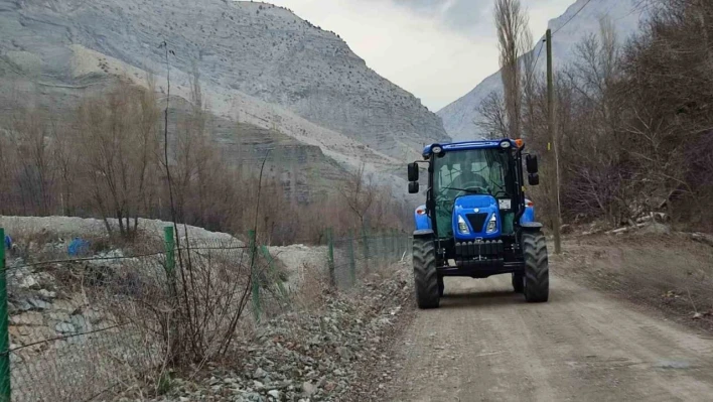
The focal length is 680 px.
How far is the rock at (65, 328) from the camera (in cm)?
632.8
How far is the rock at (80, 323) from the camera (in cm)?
602.3
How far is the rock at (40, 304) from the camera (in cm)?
742.4
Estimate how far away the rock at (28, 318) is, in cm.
723.2
